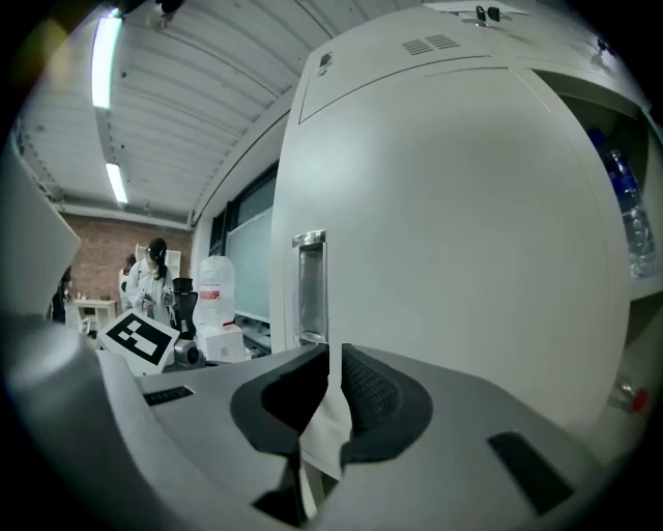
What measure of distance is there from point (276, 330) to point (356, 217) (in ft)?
0.48

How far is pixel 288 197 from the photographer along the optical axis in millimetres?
170

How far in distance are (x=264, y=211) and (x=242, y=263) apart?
794mm

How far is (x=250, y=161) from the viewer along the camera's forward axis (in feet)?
5.25

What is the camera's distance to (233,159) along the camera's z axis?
165.2 centimetres

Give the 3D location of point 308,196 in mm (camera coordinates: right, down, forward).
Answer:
(-27, -72, 150)

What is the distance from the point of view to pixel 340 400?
4.42 inches

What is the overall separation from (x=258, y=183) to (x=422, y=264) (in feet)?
8.21

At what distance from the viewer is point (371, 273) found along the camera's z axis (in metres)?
0.11

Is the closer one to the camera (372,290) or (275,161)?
(372,290)

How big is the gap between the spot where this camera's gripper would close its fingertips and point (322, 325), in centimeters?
2.1

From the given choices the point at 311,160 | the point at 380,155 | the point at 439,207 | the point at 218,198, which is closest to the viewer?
the point at 439,207

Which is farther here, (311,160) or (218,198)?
(218,198)

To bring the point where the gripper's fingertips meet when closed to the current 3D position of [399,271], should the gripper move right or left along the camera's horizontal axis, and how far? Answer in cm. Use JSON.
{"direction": "right", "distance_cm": 4.8}

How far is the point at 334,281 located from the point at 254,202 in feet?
7.82

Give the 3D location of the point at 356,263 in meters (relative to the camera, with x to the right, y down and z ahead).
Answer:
(0.016, -0.003, 0.114)

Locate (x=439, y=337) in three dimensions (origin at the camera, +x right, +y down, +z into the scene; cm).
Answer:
(6.2, 4.1, 7.8)

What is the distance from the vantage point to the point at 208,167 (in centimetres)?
188.3

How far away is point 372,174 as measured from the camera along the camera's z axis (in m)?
0.11

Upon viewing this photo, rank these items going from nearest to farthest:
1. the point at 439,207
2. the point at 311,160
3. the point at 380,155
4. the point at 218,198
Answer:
the point at 439,207 < the point at 380,155 < the point at 311,160 < the point at 218,198

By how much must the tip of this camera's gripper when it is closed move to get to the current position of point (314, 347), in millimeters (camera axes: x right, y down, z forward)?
(-7, 3, -5)

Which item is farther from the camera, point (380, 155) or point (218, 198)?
point (218, 198)

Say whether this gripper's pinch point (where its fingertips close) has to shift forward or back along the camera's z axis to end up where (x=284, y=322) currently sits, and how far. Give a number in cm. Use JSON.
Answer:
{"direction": "forward", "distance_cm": 5.1}

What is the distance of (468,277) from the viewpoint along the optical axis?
7.2cm

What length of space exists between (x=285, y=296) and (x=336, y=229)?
8.7cm

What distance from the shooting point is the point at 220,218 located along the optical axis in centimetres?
295.2

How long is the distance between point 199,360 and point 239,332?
1094 millimetres
